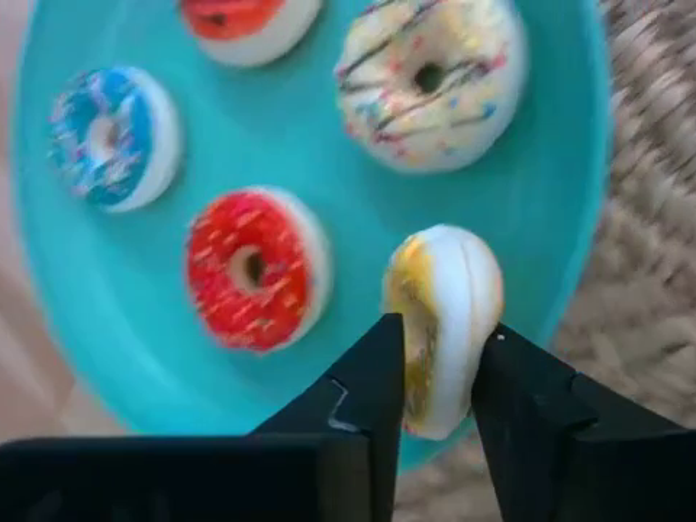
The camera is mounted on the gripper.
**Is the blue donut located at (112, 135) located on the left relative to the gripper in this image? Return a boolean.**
true

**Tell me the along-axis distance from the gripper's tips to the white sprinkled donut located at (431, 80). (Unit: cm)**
It's 3.0 centimeters.

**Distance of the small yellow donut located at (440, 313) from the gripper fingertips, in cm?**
Approximately 1.8 centimeters.

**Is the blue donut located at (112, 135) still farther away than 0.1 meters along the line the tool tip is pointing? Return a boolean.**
false

